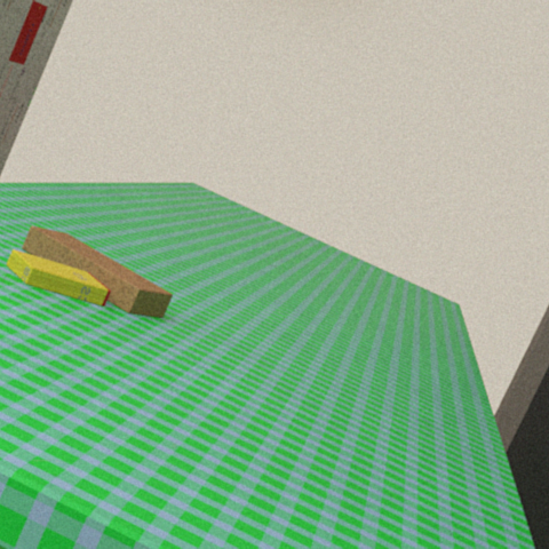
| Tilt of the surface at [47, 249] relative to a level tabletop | 90 degrees |
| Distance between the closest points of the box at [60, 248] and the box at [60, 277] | 6 mm |
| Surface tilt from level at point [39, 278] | 90 degrees |
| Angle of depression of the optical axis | 7 degrees |
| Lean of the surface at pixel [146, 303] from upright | 0 degrees |
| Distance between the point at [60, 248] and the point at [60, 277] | 80 mm |
